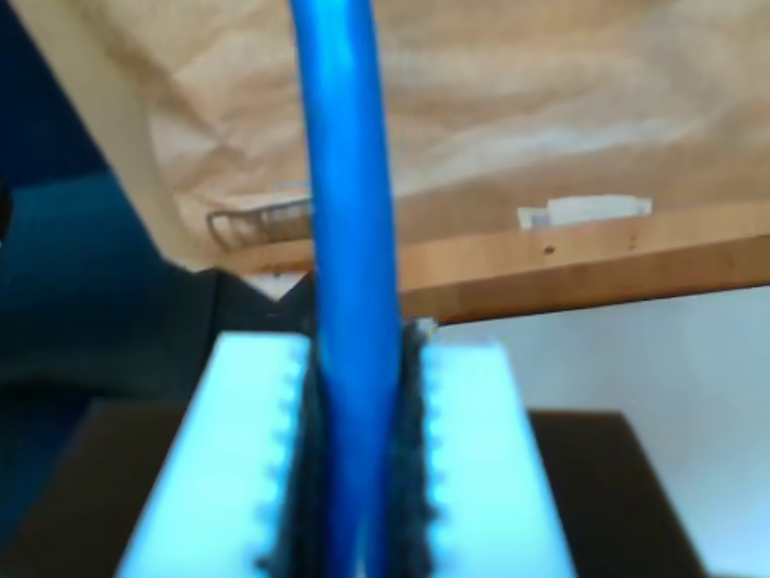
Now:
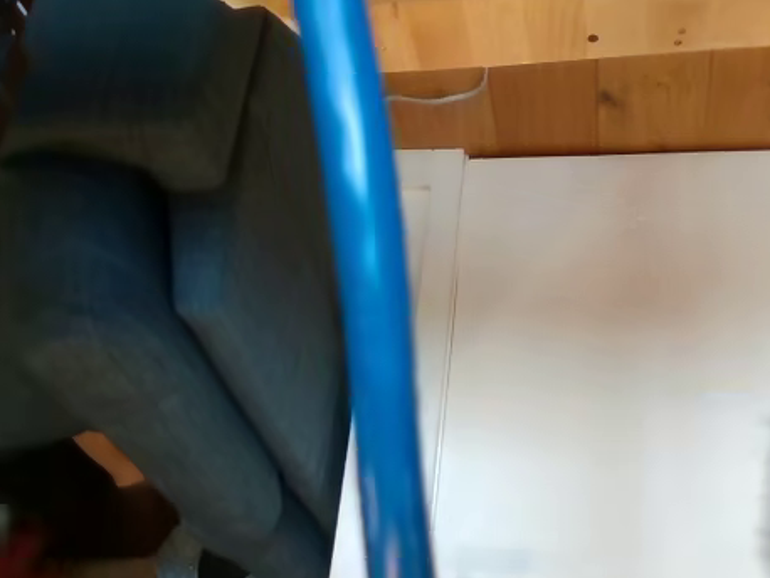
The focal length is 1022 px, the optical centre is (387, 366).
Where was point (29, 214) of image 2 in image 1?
[3, 453]
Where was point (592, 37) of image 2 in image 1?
[548, 249]
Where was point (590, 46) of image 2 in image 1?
[547, 257]
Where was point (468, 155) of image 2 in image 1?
[437, 322]
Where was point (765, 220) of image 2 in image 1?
[737, 358]
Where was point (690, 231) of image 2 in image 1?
[664, 376]
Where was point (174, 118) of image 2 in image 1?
[143, 342]
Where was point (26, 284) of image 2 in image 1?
[4, 529]
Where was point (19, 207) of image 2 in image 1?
out of view
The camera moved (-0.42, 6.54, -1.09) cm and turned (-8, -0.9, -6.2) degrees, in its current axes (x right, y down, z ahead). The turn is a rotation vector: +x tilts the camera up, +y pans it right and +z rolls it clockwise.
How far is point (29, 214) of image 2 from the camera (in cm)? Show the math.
Same point in image 1: (3, 453)
Lens distortion: small
Corrected for the turn = (3, 453) rotated by (8, 0.9, 6.2) degrees = (22, 269)
Parallax in y = 269 − 214 = 55 px
Pixels from centre = 269 − 366 = -97 px
Depth = (focal length × move down − pixels from centre × move ahead) ÷ parallax = (1022 × 6.54 − (-97) × (-1.09)) ÷ 55 = (6683.88 − 105.73) ÷ 55 = 6578.15 ÷ 55 = 119.6 cm
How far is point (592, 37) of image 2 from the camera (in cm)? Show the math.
Same point in image 1: (548, 249)
Lens distortion: small
Corrected for the turn = (548, 249) rotated by (8, 0.9, 6.2) degrees = (589, 121)
Parallax in y = 121 − 37 = 84 px
Pixels from centre = 121 − 366 = -245 px
Depth = (focal length × move down − pixels from centre × move ahead) ÷ parallax = (1022 × 6.54 − (-245) × (-1.09)) ÷ 84 = (6683.88 − 267.05) ÷ 84 = 6416.83 ÷ 84 = 76.4 cm
